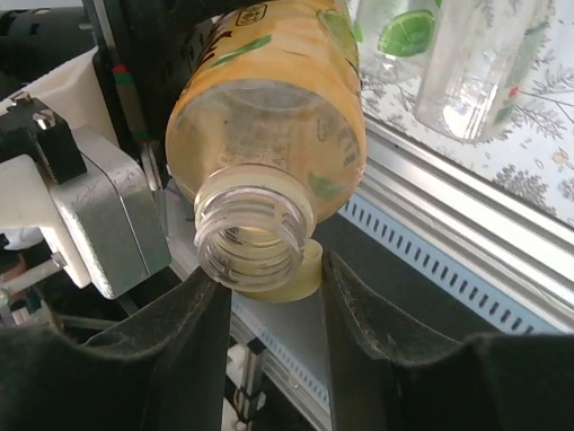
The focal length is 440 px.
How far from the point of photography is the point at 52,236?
125 mm

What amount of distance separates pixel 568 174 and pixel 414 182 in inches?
5.40

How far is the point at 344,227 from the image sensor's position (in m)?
0.540

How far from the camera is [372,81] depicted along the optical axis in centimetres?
42.3

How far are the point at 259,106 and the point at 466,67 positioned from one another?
0.248 m

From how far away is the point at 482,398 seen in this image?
1.27 inches

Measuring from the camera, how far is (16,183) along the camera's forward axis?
0.355 feet

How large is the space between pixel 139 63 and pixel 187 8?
0.025 metres

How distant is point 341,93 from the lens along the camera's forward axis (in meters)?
0.128

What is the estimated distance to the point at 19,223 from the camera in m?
0.114

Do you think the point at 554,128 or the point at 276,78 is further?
the point at 554,128

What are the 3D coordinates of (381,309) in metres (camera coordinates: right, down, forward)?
(0.021, 0.021, 0.098)

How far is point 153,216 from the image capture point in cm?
13.1

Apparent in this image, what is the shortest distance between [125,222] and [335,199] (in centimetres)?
6.4

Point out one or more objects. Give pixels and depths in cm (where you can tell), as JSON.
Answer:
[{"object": "yellowish cap", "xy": [305, 274]}, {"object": "amber bottle", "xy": [270, 99], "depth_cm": 12.2}, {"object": "clear bottle", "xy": [479, 43]}]

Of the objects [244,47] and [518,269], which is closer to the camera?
[244,47]

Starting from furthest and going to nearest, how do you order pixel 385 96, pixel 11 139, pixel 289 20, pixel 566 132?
pixel 385 96 > pixel 566 132 > pixel 289 20 > pixel 11 139

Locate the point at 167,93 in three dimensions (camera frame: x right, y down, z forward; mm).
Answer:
(-46, -47, 167)
